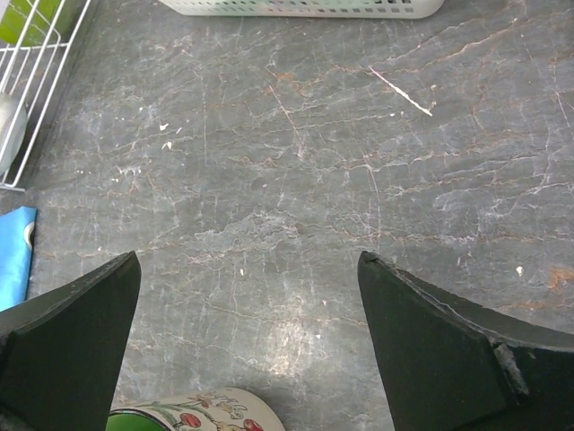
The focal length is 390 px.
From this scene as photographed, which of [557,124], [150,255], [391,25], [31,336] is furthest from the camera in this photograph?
[150,255]

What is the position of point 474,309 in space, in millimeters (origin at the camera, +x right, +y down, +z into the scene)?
(44, 22, 94)

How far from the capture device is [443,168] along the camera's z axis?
280 millimetres

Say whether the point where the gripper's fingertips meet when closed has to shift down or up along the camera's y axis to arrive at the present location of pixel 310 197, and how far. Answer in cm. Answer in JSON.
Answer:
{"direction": "up", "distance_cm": 3.2}

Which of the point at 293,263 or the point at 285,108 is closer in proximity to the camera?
the point at 293,263

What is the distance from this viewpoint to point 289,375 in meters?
0.28

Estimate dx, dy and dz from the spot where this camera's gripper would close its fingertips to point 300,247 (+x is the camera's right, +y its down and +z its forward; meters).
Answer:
(0.025, 0.007, 0.153)

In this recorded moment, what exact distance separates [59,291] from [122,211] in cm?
30.5

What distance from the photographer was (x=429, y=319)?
0.308 ft

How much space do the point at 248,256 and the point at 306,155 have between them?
3.74 inches

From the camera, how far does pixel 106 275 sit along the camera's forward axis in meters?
0.11

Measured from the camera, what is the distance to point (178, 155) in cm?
37.4

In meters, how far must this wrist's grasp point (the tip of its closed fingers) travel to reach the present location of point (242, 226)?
0.18

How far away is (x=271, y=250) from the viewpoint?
1.016 feet

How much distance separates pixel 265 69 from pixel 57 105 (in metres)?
0.30

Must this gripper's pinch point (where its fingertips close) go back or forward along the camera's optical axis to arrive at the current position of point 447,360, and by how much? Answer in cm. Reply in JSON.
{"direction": "back", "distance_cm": 6.3}

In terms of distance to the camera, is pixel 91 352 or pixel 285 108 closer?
pixel 91 352

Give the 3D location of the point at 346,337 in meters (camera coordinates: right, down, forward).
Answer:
(0.040, 0.084, 0.271)

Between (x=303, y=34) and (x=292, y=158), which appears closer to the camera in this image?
(x=292, y=158)

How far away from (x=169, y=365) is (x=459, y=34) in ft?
1.14

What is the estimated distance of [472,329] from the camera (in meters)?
0.08

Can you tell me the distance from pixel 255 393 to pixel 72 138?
36.5 cm

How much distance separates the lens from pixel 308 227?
0.998ft

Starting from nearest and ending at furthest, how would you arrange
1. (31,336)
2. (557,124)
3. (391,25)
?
(31,336) → (557,124) → (391,25)

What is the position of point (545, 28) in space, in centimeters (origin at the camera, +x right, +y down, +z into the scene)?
(17.6, -12.8, 28.1)

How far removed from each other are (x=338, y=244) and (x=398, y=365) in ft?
0.59

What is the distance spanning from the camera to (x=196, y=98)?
0.39 m
